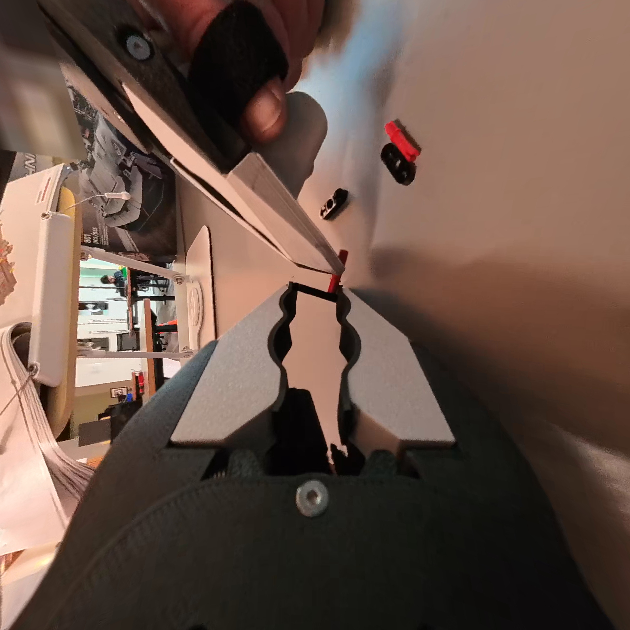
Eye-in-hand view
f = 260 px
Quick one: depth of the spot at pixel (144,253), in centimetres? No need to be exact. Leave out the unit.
58
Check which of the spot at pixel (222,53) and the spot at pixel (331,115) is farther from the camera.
spot at pixel (331,115)
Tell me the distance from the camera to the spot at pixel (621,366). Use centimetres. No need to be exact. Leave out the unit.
7
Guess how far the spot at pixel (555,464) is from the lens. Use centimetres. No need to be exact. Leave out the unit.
8
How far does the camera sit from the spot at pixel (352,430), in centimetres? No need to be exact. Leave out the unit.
7
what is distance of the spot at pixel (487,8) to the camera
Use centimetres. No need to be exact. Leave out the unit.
9
